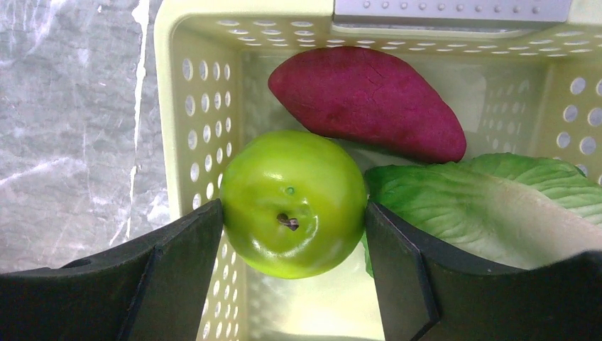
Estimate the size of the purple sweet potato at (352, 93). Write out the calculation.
Actual size ≈ 10.2 cm
Edges: (272, 73), (458, 121)
Apparent size = √((458 − 272)² + (121 − 73)²) = 192 px
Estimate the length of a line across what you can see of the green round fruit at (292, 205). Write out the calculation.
Actual size ≈ 7.1 cm
Edges: (292, 130), (292, 278)
Apparent size = 278 − 130 = 148 px
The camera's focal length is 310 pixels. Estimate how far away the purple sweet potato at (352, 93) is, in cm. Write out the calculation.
Distance = focal length × actual size ÷ apparent size = 310 × 10.2 ÷ 192 = 16.5 cm
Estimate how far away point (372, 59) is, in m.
0.155
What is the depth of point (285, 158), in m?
0.137
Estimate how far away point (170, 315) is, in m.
0.092
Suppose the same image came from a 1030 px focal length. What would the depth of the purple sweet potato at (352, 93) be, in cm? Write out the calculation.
Distance = focal length × actual size ÷ apparent size = 1030 × 10.2 ÷ 192 = 54.7 cm
